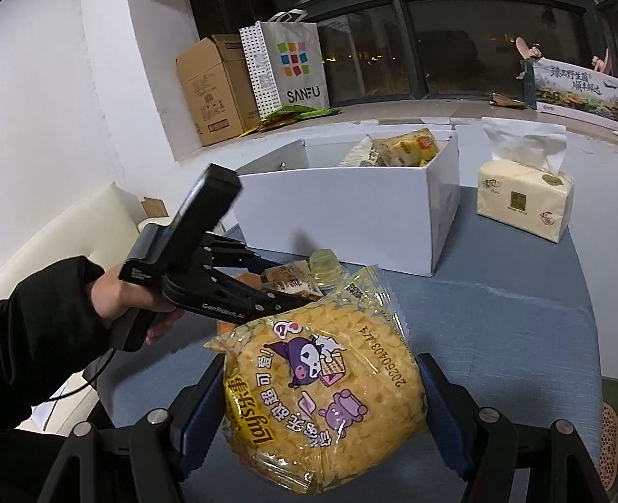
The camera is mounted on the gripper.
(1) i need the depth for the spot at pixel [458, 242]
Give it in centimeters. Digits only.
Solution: 32
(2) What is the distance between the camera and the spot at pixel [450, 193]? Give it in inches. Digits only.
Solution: 13
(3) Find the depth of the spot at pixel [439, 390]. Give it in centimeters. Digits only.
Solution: 8
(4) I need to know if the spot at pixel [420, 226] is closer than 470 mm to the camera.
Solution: yep
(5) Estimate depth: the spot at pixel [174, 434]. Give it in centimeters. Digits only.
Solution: 6
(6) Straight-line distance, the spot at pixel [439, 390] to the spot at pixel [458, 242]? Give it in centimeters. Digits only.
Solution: 28
